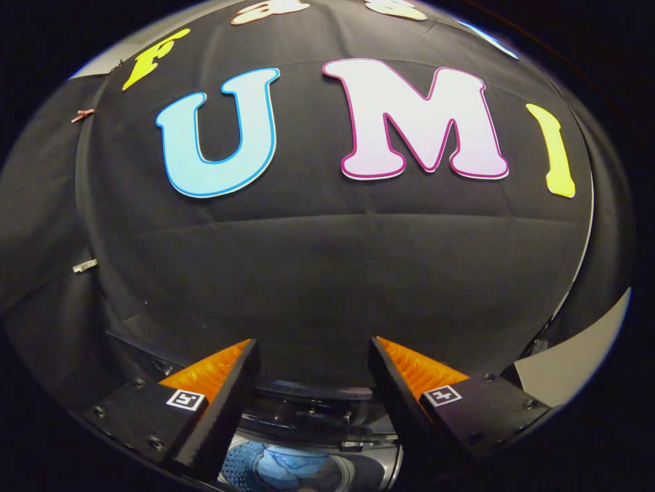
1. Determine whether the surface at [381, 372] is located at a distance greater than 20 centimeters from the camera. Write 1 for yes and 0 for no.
0
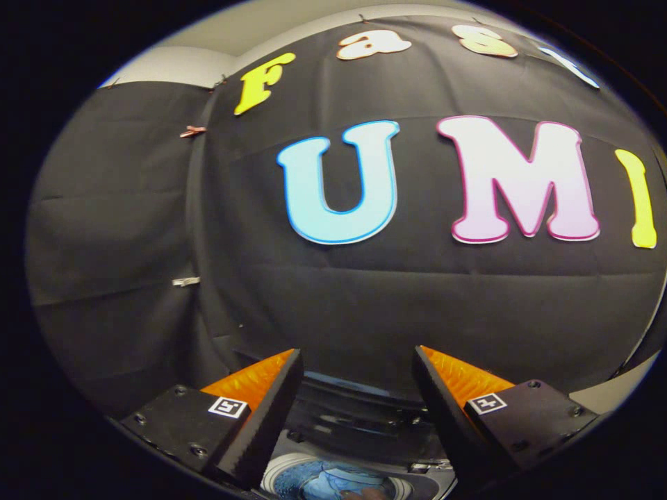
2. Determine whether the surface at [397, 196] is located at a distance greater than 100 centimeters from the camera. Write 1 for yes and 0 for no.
0
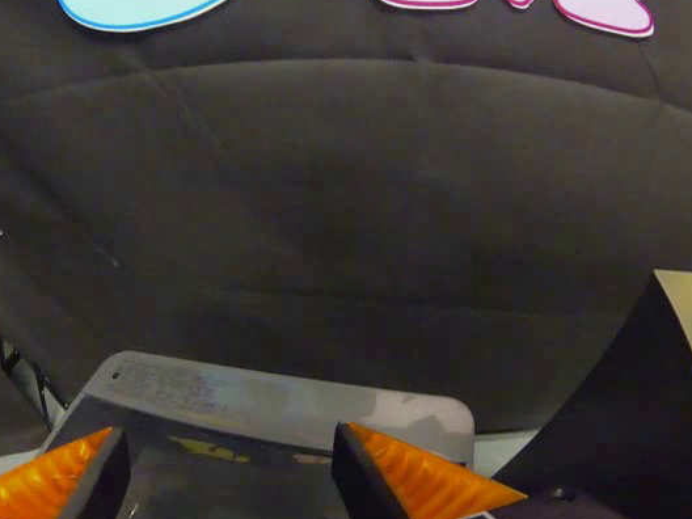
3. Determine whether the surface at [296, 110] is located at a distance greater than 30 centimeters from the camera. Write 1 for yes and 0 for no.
1
